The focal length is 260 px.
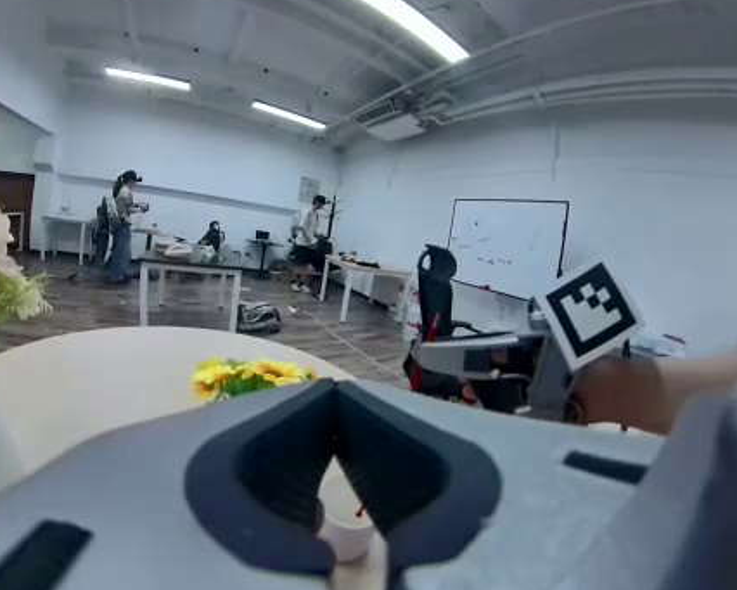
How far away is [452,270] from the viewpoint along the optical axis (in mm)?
1252

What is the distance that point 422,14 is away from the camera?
3.873 feet

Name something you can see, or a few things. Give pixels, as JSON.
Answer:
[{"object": "cup", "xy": [345, 544]}]

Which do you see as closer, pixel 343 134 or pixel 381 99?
pixel 381 99

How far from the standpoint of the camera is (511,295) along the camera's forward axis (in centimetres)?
223.5

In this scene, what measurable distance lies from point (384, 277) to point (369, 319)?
2.818ft

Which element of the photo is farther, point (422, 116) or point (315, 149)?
point (315, 149)

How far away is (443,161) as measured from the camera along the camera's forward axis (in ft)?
10.674

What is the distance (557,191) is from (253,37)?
3.861 metres

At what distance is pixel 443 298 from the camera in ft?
4.001

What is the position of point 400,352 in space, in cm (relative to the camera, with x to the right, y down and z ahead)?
(32.7, 58.3, 268.0)

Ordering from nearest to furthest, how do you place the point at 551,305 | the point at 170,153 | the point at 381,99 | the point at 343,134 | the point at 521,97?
the point at 551,305, the point at 521,97, the point at 381,99, the point at 170,153, the point at 343,134

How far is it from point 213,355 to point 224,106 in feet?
14.723

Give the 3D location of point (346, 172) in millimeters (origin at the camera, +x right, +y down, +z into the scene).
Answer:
(-417, -2543, 4988)

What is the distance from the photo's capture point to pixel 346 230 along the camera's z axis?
4911mm

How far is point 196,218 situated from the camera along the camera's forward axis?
3.809m

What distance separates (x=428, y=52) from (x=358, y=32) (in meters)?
0.830

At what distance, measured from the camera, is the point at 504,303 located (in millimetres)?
2503
